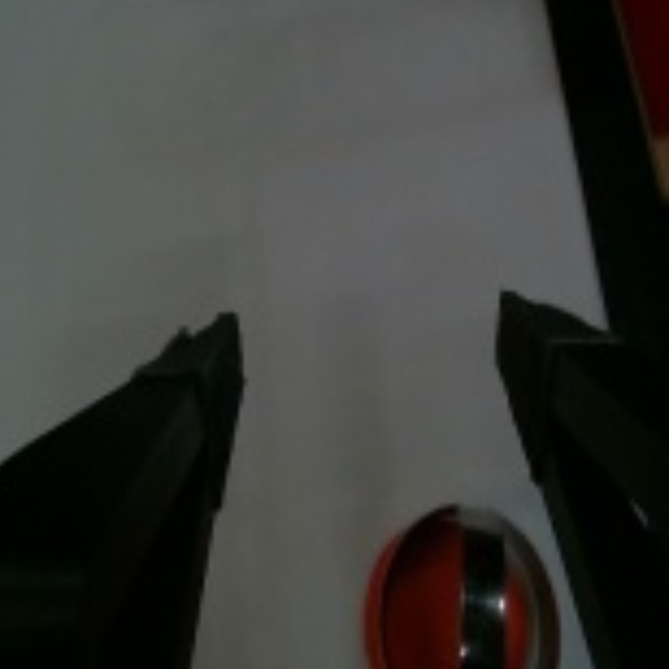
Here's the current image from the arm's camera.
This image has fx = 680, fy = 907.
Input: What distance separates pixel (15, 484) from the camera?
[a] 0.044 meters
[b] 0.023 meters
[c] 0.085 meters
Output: c
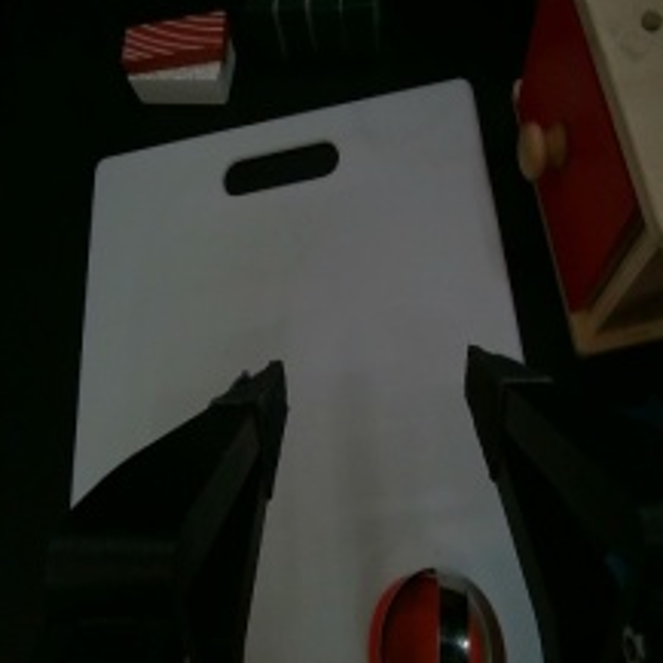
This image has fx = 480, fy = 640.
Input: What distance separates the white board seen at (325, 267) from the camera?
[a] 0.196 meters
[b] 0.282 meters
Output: b
